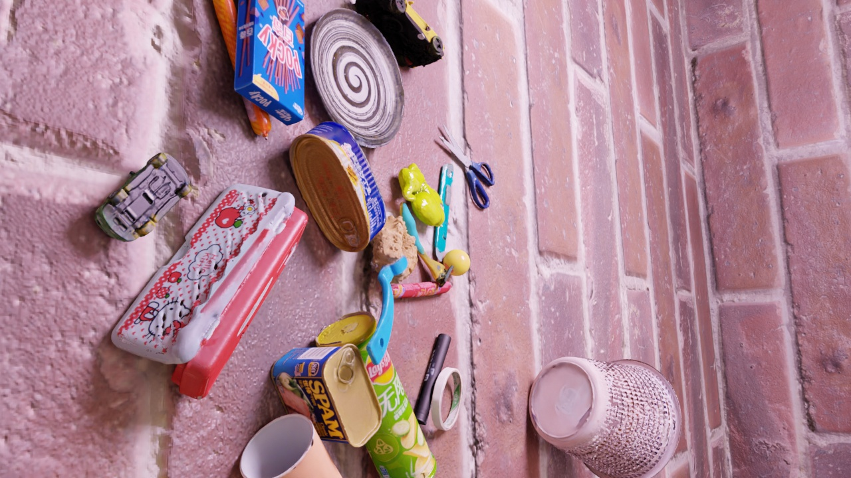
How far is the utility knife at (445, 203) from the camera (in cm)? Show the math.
Edge pixels: (447, 163), (437, 259)
Actual size across the view ≈ 14.6 cm
Apparent size = √((447 − 437)² + (259 − 163)²) = 97 px
Focal length ≈ 610 px
Distance = focal length × actual size / apparent size = 610 × 14.6 / 97 = 91.8 cm
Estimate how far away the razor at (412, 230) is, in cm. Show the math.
Edge pixels: (401, 207), (447, 280)
Actual size across the view ≈ 12.1 cm
Apparent size = √((447 − 401)² + (280 − 207)²) = 86 px
Distance = focal length × actual size / apparent size = 610 × 12.1 / 86 = 85.8 cm
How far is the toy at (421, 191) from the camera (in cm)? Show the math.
Edge pixels: (404, 167), (440, 226)
Actual size across the view ≈ 9.7 cm
Apparent size = √((440 − 404)² + (226 − 167)²) = 69 px
Distance = focal length × actual size / apparent size = 610 × 9.7 / 69 = 85.8 cm
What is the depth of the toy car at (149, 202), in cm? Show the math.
Edge pixels: (179, 163), (108, 235)
Actual size across the view ≈ 8.8 cm
Apparent size = √((179 − 108)² + (235 − 163)²) = 101 px
Distance = focal length × actual size / apparent size = 610 × 8.8 / 101 = 53.1 cm
